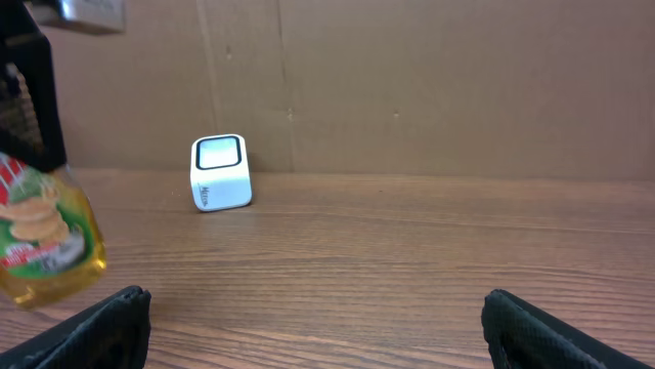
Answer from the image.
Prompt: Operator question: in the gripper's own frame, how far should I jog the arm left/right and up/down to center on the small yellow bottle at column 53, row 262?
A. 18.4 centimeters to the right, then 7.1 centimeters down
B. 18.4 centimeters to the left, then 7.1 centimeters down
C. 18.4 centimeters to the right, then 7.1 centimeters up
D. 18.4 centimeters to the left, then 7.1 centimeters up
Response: B.

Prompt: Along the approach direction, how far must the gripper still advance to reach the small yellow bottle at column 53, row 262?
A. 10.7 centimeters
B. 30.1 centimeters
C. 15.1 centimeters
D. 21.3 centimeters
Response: A.

